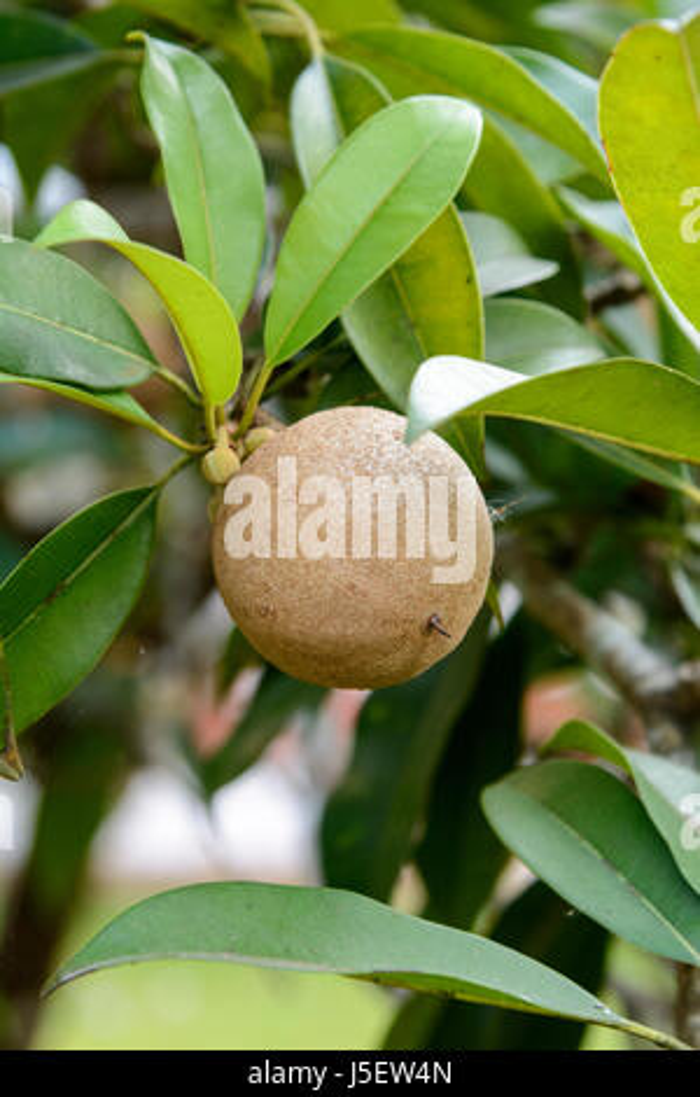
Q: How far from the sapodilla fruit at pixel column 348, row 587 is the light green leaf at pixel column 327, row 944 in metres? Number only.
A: 0.08
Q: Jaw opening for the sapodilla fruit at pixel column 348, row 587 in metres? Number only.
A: 0.06
